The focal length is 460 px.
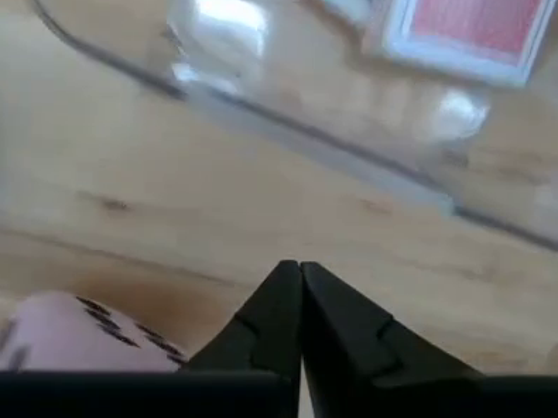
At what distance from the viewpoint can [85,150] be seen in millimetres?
207

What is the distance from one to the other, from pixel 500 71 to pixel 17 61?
0.704ft

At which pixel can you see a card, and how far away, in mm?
(469,2), 199 mm

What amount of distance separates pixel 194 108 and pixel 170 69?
2.0 centimetres

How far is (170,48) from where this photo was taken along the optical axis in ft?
0.655

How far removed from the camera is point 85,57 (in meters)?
0.199

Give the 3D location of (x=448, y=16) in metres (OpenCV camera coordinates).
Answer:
(0.073, -0.083, 0.200)

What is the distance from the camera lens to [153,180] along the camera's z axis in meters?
0.211

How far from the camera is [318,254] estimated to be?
0.220 m

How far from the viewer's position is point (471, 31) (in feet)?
0.662

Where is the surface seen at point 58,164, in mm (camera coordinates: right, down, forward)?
(-102, -21, 208)

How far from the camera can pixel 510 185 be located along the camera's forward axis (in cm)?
21.6

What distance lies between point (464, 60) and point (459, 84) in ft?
0.034

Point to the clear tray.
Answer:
(271, 100)

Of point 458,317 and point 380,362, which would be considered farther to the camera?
point 458,317

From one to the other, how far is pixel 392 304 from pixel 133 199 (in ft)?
0.436

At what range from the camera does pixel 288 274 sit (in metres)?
0.098

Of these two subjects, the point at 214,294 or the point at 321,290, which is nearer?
the point at 321,290

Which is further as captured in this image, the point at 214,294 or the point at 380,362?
the point at 214,294
